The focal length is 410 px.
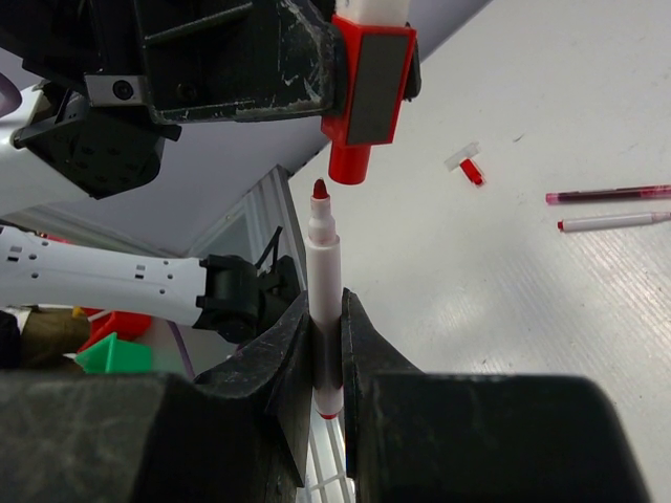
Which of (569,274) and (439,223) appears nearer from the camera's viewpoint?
(569,274)

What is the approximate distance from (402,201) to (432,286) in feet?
0.413

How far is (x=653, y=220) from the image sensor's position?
338mm

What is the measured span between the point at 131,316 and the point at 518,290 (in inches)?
27.06

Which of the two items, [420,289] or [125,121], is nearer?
[125,121]

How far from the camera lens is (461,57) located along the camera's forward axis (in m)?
0.546

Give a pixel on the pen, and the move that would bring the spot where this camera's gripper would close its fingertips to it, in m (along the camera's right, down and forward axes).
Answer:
[323, 267], offset (0.000, -0.014, -0.043)

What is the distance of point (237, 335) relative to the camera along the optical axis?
0.475 meters

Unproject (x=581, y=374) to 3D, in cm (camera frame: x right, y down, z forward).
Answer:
(19.4, 10.3, 33.3)

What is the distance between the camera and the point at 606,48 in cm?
42.0

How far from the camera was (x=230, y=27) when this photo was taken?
0.107m

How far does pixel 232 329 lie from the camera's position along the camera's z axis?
0.463 metres

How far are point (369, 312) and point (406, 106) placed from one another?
0.298 metres

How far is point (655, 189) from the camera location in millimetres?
342

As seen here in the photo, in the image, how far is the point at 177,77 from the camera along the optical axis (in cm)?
12.7

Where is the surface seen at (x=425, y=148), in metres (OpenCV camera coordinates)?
(0.105, -0.130, 0.530)

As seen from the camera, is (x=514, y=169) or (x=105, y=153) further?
(x=514, y=169)

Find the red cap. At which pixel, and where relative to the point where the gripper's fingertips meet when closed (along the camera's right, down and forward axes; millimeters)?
(362,100), offset (9, -48, -68)

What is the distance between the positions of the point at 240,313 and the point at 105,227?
1.397 ft
